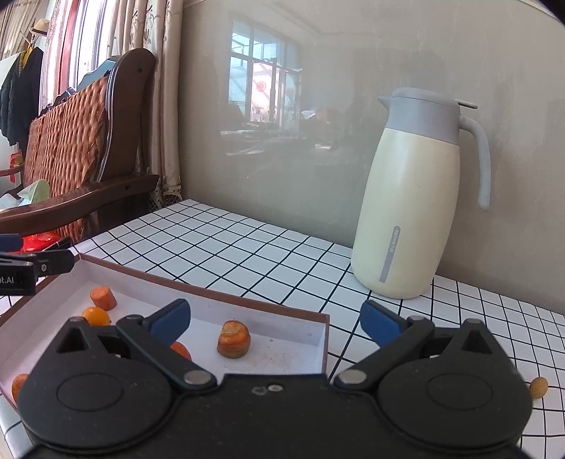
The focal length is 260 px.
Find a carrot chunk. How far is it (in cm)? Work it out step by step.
Pixel: (234, 339)
Opposite edges: (219, 335), (250, 345)
Span in pixels = √((250 − 219)² + (345 − 335)²) = 33 px
Physical span ≈ 3.0 cm
Distance from the camera = focal length × physical span / span in pixels = 260 × 3.0 / 33 = 23.6 cm
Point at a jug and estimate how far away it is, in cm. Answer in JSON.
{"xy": [410, 212], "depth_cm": 28.0}
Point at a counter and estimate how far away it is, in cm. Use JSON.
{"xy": [247, 247], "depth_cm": 43.8}
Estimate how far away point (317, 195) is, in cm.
49.2
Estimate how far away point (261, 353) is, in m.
0.243
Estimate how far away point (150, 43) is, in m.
0.487
